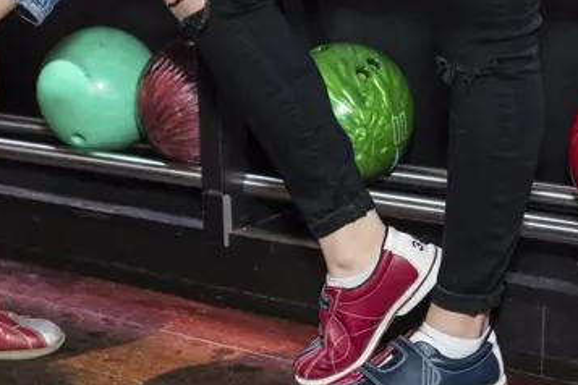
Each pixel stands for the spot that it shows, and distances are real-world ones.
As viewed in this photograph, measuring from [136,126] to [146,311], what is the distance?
0.35 metres

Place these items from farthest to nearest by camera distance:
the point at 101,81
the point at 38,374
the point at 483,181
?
the point at 101,81
the point at 38,374
the point at 483,181

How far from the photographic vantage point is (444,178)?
2.11m

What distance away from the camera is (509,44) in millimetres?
1501

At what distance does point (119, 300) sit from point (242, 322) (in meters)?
0.25

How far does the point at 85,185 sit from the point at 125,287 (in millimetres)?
405

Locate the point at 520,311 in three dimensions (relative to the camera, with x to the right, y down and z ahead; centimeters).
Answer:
(34, 18, 186)

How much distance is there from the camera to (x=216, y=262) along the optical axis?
2.16 m

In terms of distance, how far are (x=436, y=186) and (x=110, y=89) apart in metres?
0.60

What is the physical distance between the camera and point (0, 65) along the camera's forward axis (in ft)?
9.08

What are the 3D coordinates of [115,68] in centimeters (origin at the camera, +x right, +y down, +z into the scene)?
(-31, -22, 222)

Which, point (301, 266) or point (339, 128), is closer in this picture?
point (339, 128)

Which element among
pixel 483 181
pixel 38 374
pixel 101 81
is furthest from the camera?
pixel 101 81

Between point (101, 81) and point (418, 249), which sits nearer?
point (418, 249)

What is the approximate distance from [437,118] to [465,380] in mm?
663

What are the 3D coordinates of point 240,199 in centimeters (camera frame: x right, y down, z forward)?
(-8, 1, 213)

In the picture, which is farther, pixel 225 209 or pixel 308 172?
pixel 225 209

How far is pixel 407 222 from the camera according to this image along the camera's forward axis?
6.93 ft

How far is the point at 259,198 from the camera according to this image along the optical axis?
219 cm

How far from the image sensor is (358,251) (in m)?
1.73

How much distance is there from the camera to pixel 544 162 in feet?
7.05

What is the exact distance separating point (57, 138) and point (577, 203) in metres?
1.12

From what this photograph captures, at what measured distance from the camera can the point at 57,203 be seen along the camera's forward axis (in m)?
2.34
